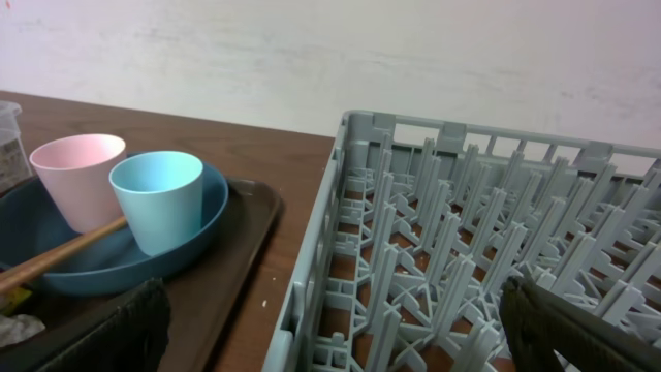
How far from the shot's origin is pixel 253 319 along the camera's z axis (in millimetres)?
280

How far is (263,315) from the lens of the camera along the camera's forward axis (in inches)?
11.21

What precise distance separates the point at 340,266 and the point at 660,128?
1.908 ft

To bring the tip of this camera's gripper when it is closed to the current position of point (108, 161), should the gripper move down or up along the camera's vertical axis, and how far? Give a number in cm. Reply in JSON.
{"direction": "up", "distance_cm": 5.6}

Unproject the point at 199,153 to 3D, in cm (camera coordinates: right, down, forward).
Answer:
(-20.0, -4.9, 52.4)

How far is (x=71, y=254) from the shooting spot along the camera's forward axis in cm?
25.7

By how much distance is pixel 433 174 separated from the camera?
368mm

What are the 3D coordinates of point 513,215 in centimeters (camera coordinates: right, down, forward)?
(22.2, 3.7, 39.6)

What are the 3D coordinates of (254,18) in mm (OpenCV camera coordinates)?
(-119, -272, 545)

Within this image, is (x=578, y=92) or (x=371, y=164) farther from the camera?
(x=578, y=92)

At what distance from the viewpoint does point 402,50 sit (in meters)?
0.534

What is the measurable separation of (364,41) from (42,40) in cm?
59.9

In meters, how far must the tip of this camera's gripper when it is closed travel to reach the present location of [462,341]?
0.216

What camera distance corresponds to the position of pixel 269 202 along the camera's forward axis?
42.2 cm

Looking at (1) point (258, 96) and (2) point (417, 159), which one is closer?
(2) point (417, 159)

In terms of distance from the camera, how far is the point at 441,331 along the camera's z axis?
26.1 cm

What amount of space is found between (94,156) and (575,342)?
40.4 cm

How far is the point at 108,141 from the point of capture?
343 mm

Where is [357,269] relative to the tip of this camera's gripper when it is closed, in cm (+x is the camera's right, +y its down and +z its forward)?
(2.9, 4.6, 22.4)

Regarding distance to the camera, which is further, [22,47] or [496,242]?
[22,47]

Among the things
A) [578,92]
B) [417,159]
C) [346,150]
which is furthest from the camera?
[578,92]

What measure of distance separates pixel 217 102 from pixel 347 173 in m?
0.313

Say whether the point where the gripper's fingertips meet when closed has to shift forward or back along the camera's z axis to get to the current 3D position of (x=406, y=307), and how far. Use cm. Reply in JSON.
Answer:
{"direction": "forward", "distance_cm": 19.1}

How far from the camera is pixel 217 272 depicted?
0.318 m

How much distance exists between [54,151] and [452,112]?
54.5cm

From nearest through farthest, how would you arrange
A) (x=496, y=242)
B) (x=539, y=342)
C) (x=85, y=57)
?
(x=539, y=342)
(x=496, y=242)
(x=85, y=57)

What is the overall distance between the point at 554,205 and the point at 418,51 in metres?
0.324
